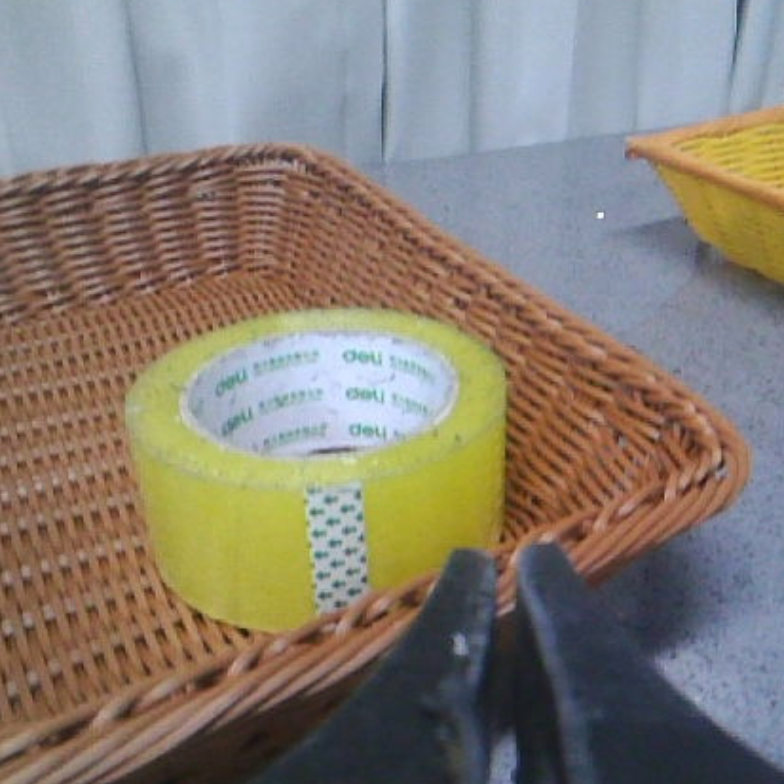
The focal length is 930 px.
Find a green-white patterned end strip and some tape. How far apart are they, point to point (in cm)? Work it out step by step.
Green-white patterned end strip: at (335, 507), depth ≈ 23.7 cm
Tape: at (355, 467), depth ≈ 24.1 cm
Difference across the image ≈ 1.1 cm
Depth difference = 24.1 - 23.7 = 0.4 cm
Distance = √(difference across the image² + depth difference²) = √(1.1² + 0.4²) = 1.2 cm
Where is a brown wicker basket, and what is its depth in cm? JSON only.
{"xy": [56, 773], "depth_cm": 16.5}
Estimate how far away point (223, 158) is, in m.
0.453
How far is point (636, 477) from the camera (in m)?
0.282
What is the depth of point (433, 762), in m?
0.066
